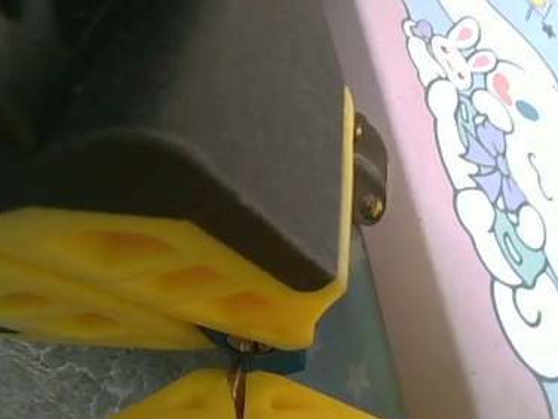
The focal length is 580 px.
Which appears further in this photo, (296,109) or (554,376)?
(554,376)

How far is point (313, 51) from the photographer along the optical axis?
65mm

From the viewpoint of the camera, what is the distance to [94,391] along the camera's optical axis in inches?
5.14

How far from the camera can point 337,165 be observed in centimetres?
6.5

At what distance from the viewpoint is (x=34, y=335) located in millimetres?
76

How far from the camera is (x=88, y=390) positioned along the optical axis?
13.0 centimetres

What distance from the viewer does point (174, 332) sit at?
0.077 metres

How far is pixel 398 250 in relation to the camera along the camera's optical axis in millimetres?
101

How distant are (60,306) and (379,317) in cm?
5.8

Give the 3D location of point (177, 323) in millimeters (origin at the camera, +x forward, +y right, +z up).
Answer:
(73, -13, -14)

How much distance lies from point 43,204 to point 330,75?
4.1 centimetres

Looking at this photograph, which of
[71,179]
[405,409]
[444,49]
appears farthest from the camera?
[444,49]

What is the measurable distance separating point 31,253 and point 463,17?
0.120 m

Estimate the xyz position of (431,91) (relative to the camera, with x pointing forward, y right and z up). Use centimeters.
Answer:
(11.6, 3.0, 2.3)

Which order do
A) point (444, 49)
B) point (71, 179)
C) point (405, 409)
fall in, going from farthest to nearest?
point (444, 49) > point (405, 409) > point (71, 179)

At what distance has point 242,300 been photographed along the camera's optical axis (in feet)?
0.215

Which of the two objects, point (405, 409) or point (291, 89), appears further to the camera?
point (405, 409)

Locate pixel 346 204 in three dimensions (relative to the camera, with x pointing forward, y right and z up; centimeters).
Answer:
(6.6, 0.8, 0.1)

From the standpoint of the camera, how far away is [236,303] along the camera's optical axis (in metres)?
0.066

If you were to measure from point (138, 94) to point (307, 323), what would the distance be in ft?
0.141

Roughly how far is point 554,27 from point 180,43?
15.3 centimetres

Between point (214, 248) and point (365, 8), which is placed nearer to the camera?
point (214, 248)
